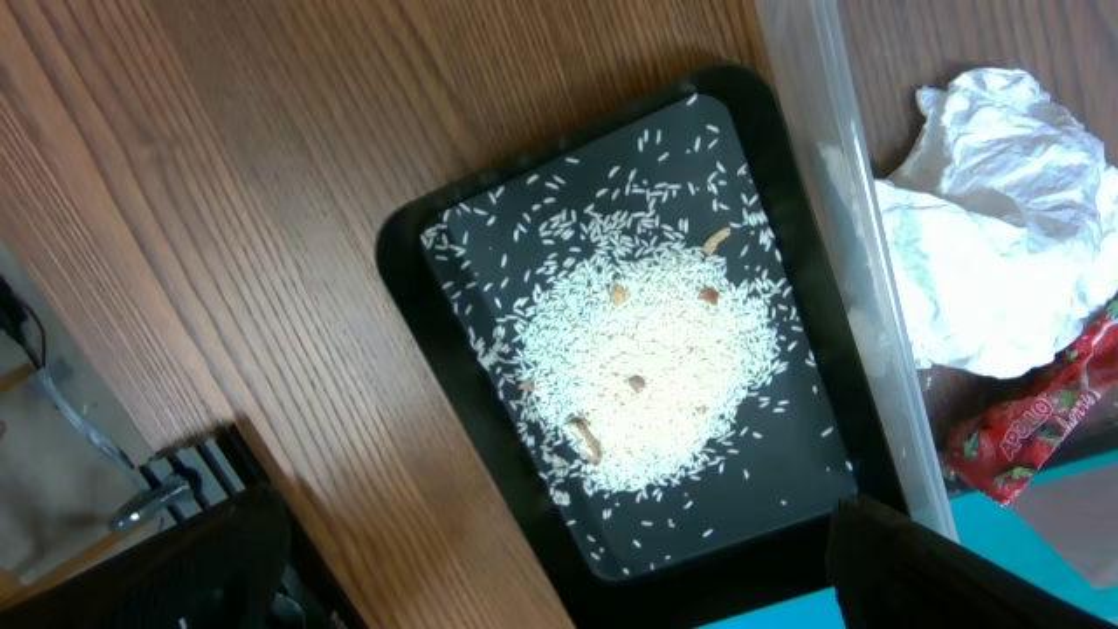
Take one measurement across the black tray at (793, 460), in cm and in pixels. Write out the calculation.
Actual size ≈ 20.8 cm
Opposite edges: (482, 455), (836, 294)
Size in pixels = √((836 - 482)² + (455 - 294)²) = 389 px
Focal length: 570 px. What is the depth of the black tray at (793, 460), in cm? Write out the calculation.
Distance = focal length · actual size / size in pixels = 570 · 20.8 / 389 = 30.5 cm
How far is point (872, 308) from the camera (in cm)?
22.1
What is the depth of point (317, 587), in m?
0.34
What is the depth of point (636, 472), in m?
0.33
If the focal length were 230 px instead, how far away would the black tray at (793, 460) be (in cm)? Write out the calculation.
Distance = focal length · actual size / size in pixels = 230 · 20.8 / 389 = 12.3 cm
